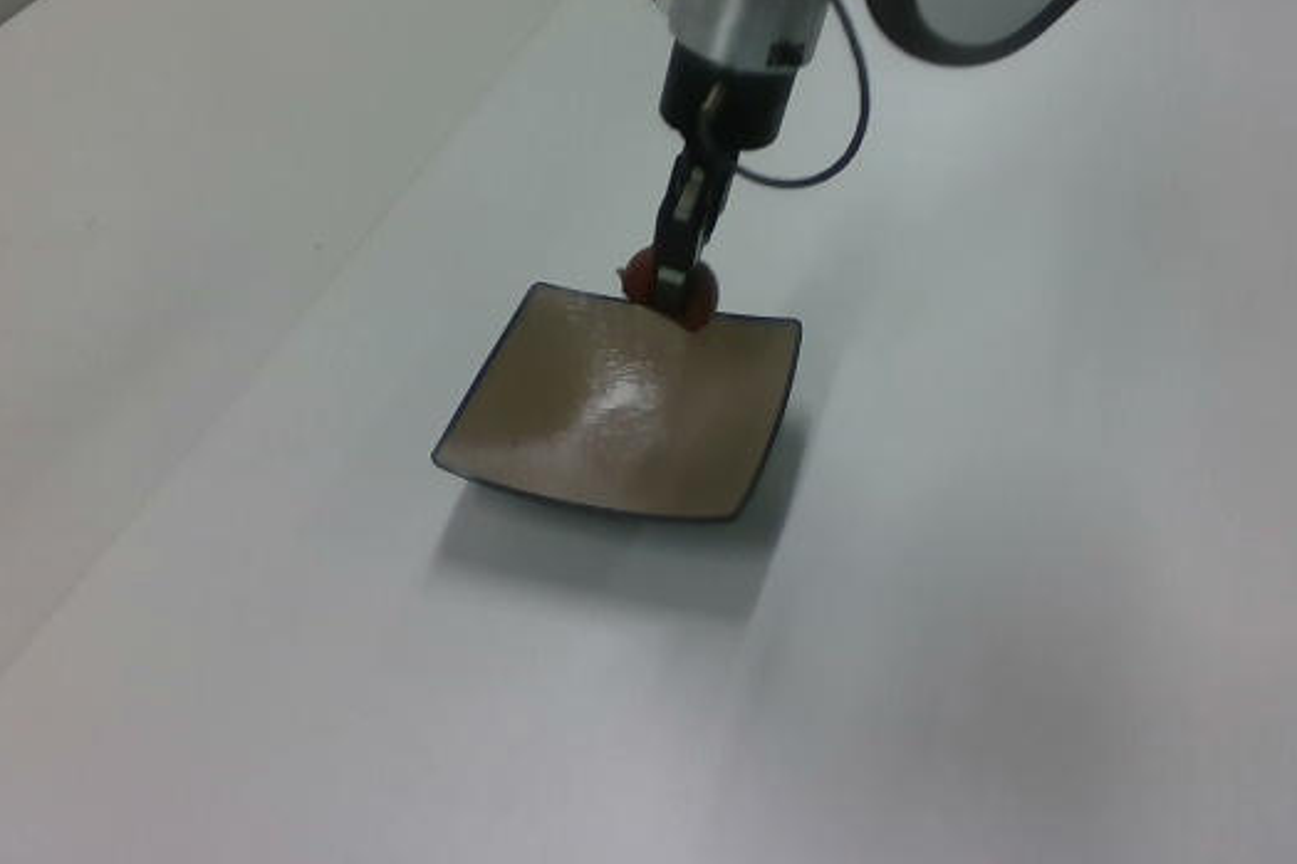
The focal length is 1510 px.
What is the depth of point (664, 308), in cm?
95.2
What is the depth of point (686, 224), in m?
0.871
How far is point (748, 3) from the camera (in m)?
0.822
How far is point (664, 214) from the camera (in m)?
0.874
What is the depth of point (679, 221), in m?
0.873
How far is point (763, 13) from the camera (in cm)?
82.4
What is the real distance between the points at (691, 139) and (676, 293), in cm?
11.4
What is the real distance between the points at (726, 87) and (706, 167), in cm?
4.9
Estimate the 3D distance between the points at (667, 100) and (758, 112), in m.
0.055
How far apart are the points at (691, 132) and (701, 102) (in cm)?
2.0
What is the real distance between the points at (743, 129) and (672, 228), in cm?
7.1
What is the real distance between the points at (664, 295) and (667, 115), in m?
0.124
